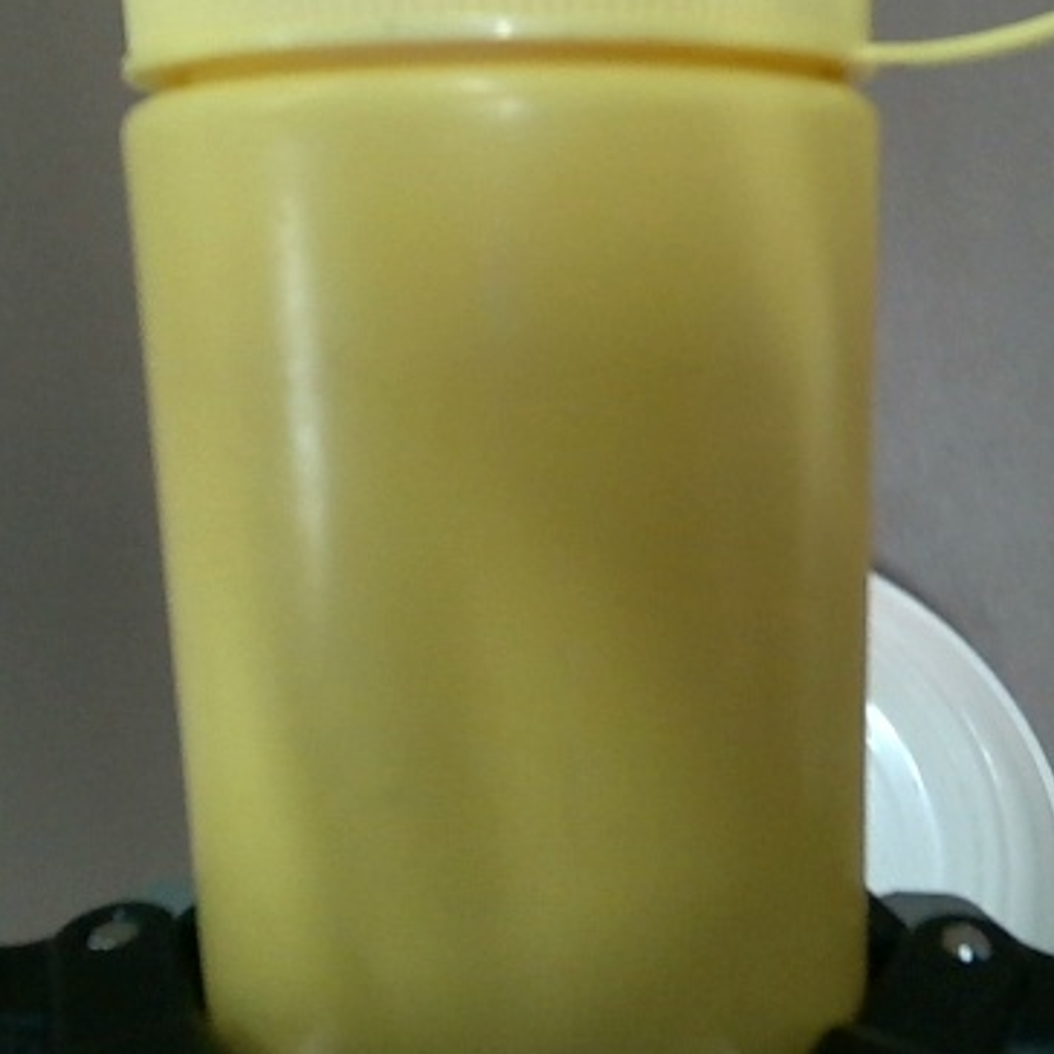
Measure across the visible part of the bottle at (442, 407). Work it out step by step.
Physical size ≈ 4.9 cm
Edges: (151, 416), (866, 394)
Size in pixels = √((866 − 151)² + (416 − 394)²) = 715 px
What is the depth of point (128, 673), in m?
0.330
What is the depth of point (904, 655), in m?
0.295
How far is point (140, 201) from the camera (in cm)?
7.5
